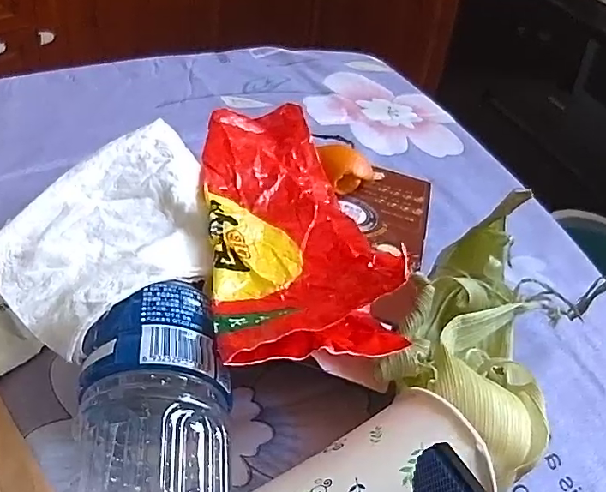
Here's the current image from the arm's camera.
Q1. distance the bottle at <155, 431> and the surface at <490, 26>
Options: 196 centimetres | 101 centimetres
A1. 101 centimetres

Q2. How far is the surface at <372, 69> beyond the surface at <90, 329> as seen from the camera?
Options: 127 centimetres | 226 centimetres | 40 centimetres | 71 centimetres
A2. 40 centimetres

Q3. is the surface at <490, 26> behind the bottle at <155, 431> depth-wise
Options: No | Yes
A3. Yes

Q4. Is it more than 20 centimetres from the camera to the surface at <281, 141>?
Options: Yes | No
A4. Yes

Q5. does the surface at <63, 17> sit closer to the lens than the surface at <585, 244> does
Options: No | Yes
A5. No

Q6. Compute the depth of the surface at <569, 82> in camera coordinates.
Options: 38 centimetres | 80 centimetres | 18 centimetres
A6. 80 centimetres

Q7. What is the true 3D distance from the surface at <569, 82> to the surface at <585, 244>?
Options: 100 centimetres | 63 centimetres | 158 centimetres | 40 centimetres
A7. 40 centimetres

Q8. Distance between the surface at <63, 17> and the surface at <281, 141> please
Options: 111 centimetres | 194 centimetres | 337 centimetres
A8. 111 centimetres

